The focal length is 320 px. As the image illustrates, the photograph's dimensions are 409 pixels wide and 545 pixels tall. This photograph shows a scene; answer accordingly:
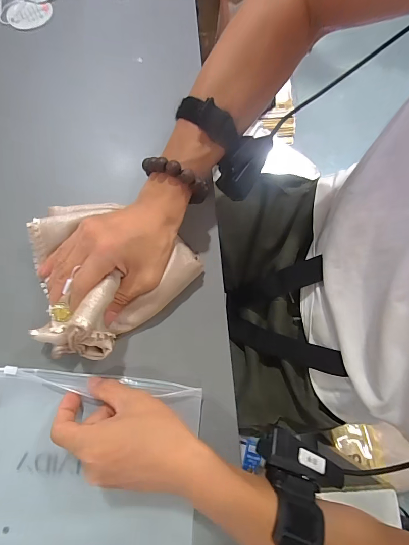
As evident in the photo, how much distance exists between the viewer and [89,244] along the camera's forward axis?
0.913 ft

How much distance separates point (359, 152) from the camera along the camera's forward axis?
1.276 meters

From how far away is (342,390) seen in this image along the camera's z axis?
435mm

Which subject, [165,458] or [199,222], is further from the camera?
[199,222]

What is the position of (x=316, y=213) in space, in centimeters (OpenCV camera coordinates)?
(14.5, -7.6, 45.4)

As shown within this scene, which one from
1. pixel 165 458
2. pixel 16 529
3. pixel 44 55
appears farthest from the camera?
pixel 44 55

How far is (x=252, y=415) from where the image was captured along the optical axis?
1.490 feet

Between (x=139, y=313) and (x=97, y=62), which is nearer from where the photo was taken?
(x=139, y=313)

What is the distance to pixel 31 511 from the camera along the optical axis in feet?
0.946

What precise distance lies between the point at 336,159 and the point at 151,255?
3.819 feet

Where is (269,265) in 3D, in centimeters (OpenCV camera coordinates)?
(8.8, -0.8, 47.5)

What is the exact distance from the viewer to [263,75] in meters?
0.318

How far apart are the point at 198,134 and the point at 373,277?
0.232m

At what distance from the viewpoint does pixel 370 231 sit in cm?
34.6

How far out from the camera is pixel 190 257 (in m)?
0.341

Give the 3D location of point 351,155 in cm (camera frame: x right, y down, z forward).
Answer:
(52.6, -42.2, 127.3)

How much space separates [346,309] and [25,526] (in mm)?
398

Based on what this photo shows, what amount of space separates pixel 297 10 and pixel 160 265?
9.47 inches

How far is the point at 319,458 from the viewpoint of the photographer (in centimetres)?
28.2

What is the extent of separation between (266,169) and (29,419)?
3.742 feet

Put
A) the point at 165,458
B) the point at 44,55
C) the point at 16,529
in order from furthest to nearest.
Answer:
the point at 44,55
the point at 16,529
the point at 165,458

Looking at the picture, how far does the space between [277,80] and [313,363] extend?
0.323 m

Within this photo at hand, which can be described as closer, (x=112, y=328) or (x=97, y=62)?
(x=112, y=328)
